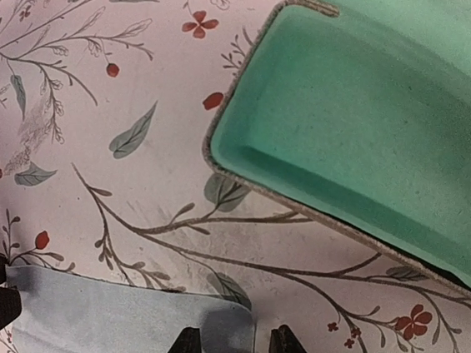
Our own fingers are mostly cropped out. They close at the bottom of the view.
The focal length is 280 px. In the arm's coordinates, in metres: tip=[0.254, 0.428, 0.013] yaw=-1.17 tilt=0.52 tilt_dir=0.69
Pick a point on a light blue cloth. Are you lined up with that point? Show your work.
Light blue cloth: pixel (92, 336)
Where the gripper would land: (236, 334)
Error right in the picture ≈ -0.066 m
Error up in the picture ≈ -0.010 m
Picture right, in the arm's axes = (cos(yaw), sin(yaw)) = (cos(-1.17), sin(-1.17)) = (0.390, -0.921)
Picture up, in the arm's axes = (-sin(yaw), cos(yaw)) = (0.921, 0.390)
Move = error right * picture right + error up * picture up = -0.066 * (0.390, -0.921) + (-0.010) * (0.921, 0.390) = (-0.035, 0.057) m
New position = tip + move = (0.254, 0.428) + (-0.035, 0.057) = (0.219, 0.485) m
Distance to move = sqrt((-0.035)^2 + 0.057^2) = 0.067 m
Lined up (within 0.02 m)? 0.067 >= 0.02, so no
